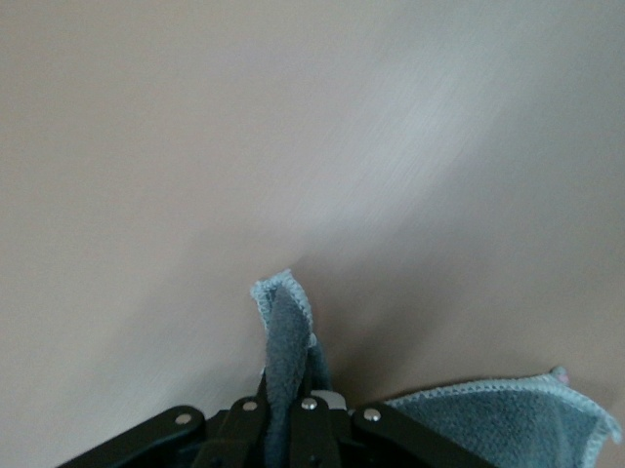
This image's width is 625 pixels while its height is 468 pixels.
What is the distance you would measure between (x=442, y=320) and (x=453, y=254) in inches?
1.07

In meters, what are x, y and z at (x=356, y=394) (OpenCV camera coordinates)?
(0.018, 0.067, 0.158)

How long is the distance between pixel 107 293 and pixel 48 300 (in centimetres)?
3.0

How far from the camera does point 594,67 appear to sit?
14.9 cm

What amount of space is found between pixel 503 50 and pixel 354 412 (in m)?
0.15

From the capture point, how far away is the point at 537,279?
151 mm

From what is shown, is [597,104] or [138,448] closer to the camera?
[138,448]

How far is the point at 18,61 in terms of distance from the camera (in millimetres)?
174

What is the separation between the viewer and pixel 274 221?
162 mm

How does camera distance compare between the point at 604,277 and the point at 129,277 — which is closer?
the point at 604,277

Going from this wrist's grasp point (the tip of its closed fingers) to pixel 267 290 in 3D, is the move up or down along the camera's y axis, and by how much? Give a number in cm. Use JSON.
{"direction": "up", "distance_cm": 3.7}

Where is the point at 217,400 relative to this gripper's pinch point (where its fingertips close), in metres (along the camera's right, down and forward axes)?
(-0.032, 0.012, 0.001)

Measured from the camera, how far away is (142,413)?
0.551ft

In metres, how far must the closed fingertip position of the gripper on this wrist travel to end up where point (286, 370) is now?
0.04

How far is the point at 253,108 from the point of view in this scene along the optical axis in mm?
163

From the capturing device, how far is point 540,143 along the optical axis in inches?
5.95

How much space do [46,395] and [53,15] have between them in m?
0.18

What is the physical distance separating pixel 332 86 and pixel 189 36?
0.223ft

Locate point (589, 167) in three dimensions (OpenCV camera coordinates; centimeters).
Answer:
(11.0, -2.7, 14.9)

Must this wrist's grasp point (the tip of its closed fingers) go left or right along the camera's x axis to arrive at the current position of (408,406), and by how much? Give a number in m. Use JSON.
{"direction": "right", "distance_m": 0.049}

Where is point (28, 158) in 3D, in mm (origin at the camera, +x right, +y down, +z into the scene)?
(-133, -36, 174)

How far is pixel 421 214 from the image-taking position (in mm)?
156

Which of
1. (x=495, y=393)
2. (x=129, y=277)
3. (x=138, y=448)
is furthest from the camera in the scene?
(x=129, y=277)

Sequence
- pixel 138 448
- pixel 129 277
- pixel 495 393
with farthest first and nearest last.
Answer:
pixel 129 277
pixel 495 393
pixel 138 448

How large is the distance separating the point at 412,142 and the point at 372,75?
0.03m

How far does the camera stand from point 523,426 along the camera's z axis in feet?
0.47
